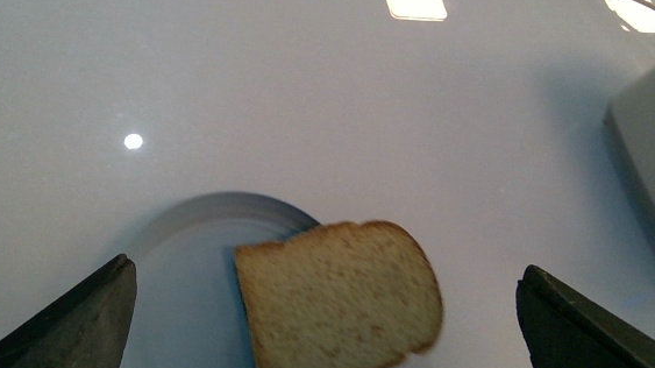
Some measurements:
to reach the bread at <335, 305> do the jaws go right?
yep
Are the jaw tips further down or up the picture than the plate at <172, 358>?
up
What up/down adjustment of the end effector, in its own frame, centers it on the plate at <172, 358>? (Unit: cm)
down: 20.1 centimeters
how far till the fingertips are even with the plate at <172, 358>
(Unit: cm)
around 14.0 centimeters
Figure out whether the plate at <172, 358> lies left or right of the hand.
left
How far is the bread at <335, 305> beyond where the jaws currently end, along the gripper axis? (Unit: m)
around 0.159 meters
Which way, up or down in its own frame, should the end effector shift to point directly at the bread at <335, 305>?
down
